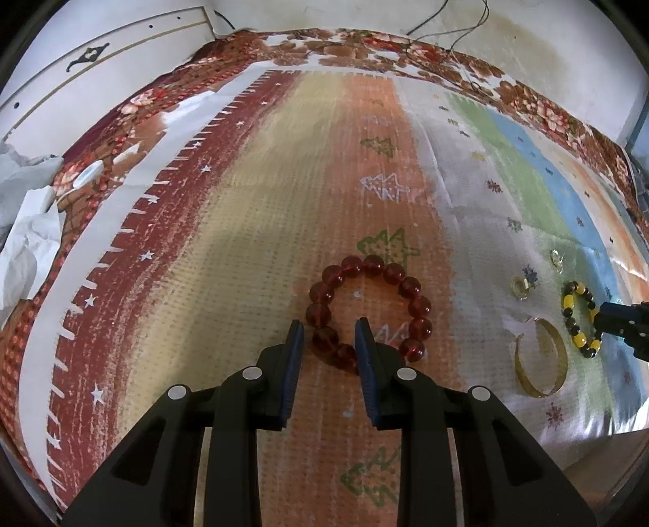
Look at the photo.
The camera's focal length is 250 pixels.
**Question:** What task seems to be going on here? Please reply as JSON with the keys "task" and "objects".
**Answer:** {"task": "picking up or sorting jewellery", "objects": ["red bead bracelet", "yellow-and-black bead bracelet", "gold-coloured bangle", "small shiny gold-coloured pieces"]}

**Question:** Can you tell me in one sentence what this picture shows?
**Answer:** A robot's black gripper reaches over a striped, festively printed cloth with several pieces of jewellery lying on it, while another dark gripper or tool pokes in from the right.

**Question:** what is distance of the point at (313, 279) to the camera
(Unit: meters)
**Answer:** ~0.146 metres.

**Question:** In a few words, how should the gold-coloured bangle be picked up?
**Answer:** Grip its band gently, without squeezing.

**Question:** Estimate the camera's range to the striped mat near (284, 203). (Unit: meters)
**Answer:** ~0.180 metres.

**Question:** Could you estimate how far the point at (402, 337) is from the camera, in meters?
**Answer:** ~0.129 metres.

